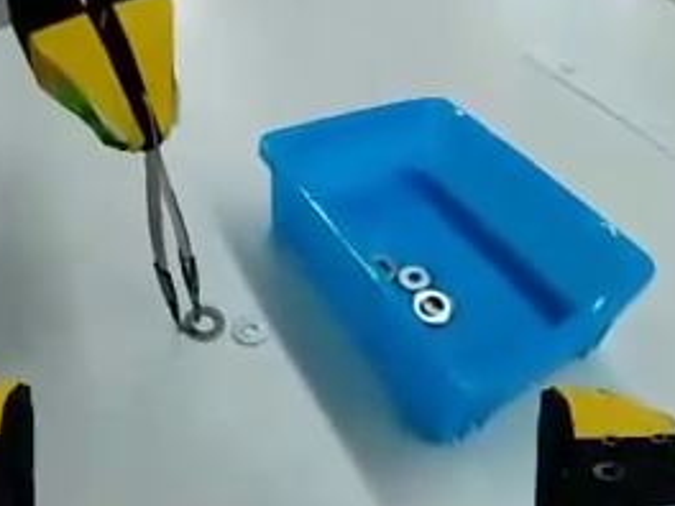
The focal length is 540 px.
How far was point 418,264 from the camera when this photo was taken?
278 mm

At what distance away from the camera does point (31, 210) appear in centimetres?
28.0

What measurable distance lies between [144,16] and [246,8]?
440mm

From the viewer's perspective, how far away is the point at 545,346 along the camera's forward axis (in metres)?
0.183

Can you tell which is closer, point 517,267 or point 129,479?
point 129,479

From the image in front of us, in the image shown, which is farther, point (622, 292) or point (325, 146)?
point (325, 146)

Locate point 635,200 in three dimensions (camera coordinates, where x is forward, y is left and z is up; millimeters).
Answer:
(340, -211, 28)

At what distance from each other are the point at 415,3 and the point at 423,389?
1.772ft

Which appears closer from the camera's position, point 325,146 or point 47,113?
point 325,146

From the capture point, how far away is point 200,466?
0.191 metres

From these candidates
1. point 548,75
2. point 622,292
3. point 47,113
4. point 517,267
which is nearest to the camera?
point 622,292

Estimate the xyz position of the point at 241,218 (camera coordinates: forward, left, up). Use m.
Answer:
(0.296, 0.053, 0.019)

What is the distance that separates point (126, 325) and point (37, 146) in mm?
175

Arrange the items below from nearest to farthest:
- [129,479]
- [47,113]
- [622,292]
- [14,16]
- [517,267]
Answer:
[14,16] → [129,479] → [622,292] → [517,267] → [47,113]

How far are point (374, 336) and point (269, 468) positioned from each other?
0.223 feet

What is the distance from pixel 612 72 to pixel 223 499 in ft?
1.788

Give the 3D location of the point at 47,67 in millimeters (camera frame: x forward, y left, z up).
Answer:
(140, 88, 54)

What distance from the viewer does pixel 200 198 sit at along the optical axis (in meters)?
0.306

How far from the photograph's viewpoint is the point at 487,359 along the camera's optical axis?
0.237 metres

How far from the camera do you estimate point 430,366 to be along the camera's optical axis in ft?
0.601

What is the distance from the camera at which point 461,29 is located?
21.59 inches

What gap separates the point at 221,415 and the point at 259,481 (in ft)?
0.109

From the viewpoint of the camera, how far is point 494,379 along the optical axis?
0.172 m
